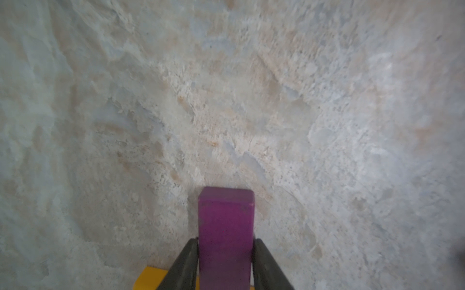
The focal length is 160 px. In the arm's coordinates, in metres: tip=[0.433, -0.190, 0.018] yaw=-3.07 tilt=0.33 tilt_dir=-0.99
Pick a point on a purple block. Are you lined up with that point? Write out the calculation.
Purple block: pixel (226, 206)
Spot straight below the gripper: (226, 244)
Offset right in the image ≈ 0.002 m
Offset up in the image ≈ 0.029 m
Image right, in the arm's axes = (cos(yaw), sin(yaw)) = (cos(-3.07), sin(-3.07)) = (-0.997, -0.072)
Image up, in the arm's axes = (-sin(yaw), cos(yaw)) = (0.072, -0.997)
Move = offset right × image right + offset up × image up = 0.002 × (-0.997, -0.072) + 0.029 × (0.072, -0.997) = (0.000, -0.029) m
Target = tip + move = (0.433, -0.190) + (0.000, -0.029) = (0.433, -0.219) m
Distance to move = √(0.000² + (-0.029)²) = 0.029 m
Lined up (within 0.02 m)? 0.029 ≥ 0.02, so no
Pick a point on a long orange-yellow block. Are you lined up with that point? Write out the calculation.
Long orange-yellow block: pixel (151, 277)
Spot straight below the gripper: (226, 244)
Offset right in the image ≈ -0.048 m
Offset up in the image ≈ -0.025 m
Image right, in the arm's axes = (cos(yaw), sin(yaw)) = (cos(-3.07), sin(-3.07)) = (-0.997, -0.072)
Image up, in the arm's axes = (-sin(yaw), cos(yaw)) = (0.072, -0.997)
Move = offset right × image right + offset up × image up = -0.048 × (-0.997, -0.072) + (-0.025) × (0.072, -0.997) = (0.046, 0.028) m
Target = tip + move = (0.433, -0.190) + (0.046, 0.028) = (0.479, -0.162) m
Distance to move = √(0.046² + 0.028²) = 0.054 m
Lined up (within 0.02 m)? 0.054 ≥ 0.02, so no
